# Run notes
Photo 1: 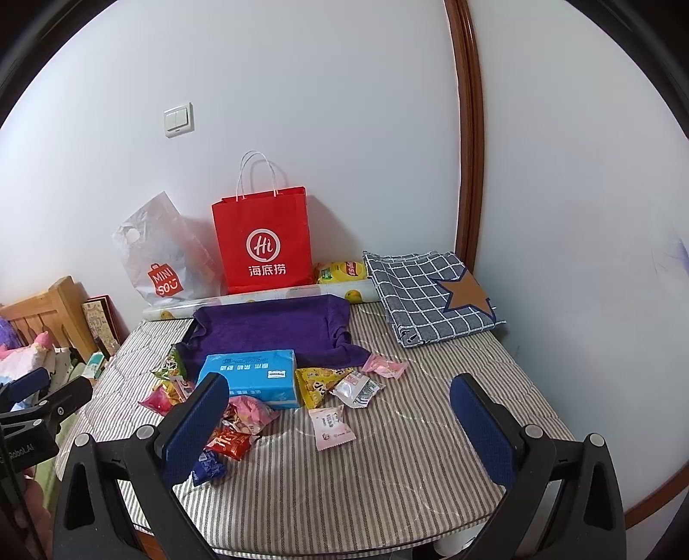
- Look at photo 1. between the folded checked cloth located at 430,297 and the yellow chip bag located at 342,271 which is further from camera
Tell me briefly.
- I'd go with the yellow chip bag.
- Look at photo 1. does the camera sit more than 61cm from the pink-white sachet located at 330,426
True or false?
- false
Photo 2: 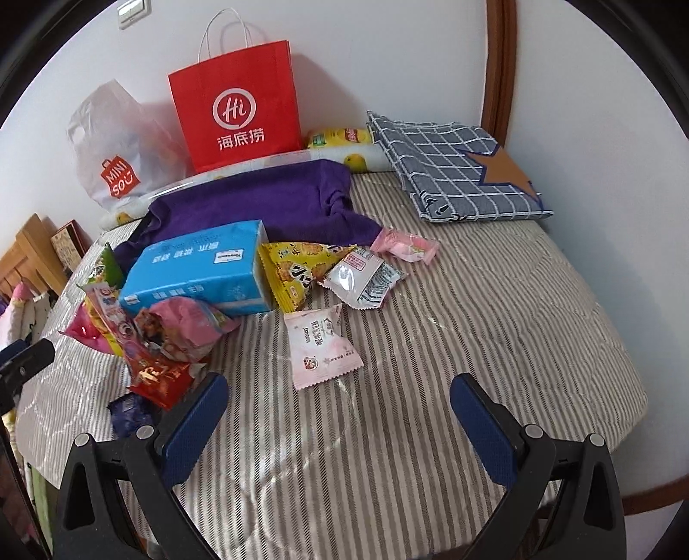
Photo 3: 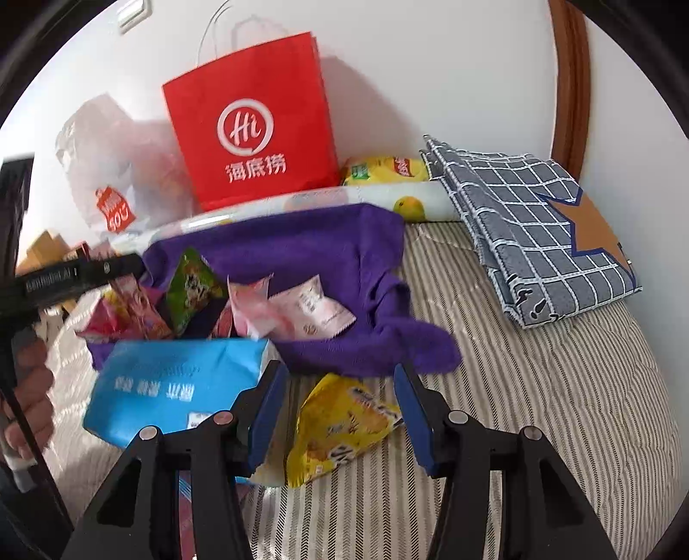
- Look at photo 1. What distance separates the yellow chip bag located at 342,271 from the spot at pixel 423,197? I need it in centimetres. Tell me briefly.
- approx 32.3cm
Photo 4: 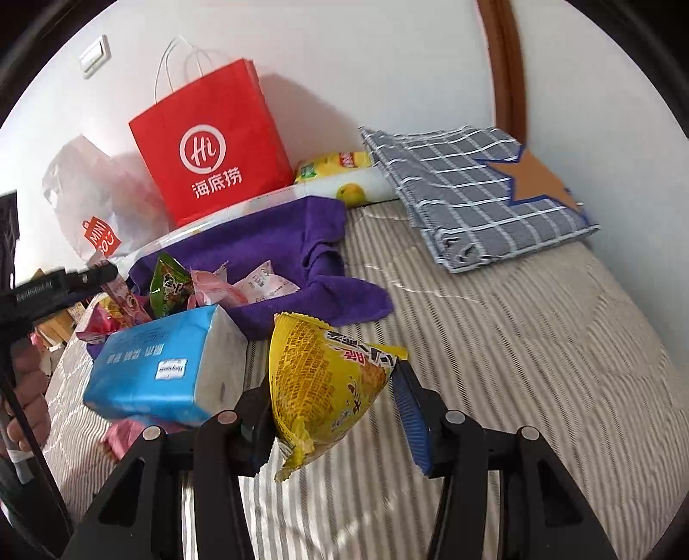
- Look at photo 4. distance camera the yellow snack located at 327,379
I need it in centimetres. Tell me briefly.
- About 9.1cm.
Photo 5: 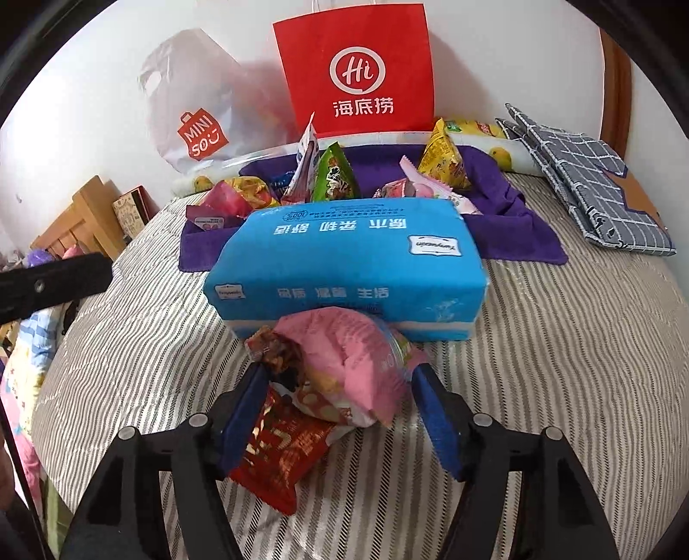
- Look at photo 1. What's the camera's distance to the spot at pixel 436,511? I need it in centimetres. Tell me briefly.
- Maybe 22.5cm.
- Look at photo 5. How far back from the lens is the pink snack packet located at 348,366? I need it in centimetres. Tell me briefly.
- About 9.9cm from the camera.
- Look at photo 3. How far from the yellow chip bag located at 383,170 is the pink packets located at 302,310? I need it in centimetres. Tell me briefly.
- Roughly 28.4cm.
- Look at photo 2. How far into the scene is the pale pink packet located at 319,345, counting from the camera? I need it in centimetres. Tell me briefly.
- Maybe 19.9cm.
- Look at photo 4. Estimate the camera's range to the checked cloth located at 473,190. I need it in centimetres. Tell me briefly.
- I'd estimate 28.4cm.
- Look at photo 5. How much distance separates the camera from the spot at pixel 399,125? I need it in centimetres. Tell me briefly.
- Its depth is about 34.7cm.
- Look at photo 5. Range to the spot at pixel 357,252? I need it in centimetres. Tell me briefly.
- The spot at pixel 357,252 sits about 13.3cm away.
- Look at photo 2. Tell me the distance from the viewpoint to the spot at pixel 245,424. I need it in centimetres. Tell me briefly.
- Approximately 17.9cm.
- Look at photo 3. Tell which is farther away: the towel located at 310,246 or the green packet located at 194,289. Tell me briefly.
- The more distant is the towel.
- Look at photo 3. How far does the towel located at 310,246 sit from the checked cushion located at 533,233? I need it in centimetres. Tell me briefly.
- Approximately 27.1cm.
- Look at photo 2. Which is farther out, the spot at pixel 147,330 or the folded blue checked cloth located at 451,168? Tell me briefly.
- Probably the folded blue checked cloth located at 451,168.
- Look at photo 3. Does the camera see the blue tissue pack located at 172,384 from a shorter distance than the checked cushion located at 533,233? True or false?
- true
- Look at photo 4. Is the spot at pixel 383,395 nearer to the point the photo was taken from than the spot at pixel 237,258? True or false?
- true
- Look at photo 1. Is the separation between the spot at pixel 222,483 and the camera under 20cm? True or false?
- false
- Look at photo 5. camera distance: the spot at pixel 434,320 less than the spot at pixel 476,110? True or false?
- true
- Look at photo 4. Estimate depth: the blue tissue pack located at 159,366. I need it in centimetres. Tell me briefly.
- Estimated at 14.8cm.
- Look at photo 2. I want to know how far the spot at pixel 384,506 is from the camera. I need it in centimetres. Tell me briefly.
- I'd say 13.7cm.
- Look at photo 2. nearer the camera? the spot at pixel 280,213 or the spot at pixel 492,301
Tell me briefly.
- Pretty sure it's the spot at pixel 492,301.
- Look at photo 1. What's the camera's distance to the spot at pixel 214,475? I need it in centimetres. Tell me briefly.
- It's roughly 25.3cm from the lens.
